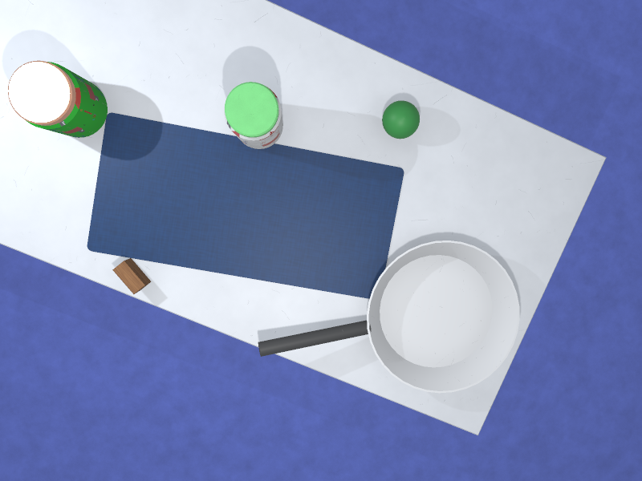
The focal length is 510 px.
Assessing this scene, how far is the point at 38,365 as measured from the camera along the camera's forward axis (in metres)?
1.735

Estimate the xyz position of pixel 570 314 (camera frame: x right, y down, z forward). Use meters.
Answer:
(0.900, 0.267, 1.823)

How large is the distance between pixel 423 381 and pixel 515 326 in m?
0.168

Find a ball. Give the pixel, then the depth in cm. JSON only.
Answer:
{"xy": [400, 119], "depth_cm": 74.2}

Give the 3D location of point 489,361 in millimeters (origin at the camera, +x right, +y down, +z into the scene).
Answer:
(268, 193, 805)

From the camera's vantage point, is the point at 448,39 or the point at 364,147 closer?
the point at 364,147

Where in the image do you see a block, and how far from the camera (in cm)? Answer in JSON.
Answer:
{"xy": [132, 276], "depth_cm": 76.0}

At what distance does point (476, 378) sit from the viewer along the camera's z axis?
0.798 m

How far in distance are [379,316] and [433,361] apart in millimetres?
118

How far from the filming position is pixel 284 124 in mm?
789

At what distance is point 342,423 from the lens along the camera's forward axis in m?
1.811

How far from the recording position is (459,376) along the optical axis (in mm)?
811

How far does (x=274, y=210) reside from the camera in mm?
797

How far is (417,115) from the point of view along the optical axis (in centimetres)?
75.2

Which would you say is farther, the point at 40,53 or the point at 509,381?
the point at 509,381

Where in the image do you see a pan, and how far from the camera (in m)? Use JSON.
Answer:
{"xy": [432, 318], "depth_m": 0.824}

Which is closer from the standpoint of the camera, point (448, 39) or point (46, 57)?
point (46, 57)

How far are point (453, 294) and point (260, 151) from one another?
384 millimetres

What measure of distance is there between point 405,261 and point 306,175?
0.682 ft

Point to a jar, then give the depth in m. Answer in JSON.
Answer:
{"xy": [253, 115], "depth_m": 0.643}

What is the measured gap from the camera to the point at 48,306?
67.71 inches
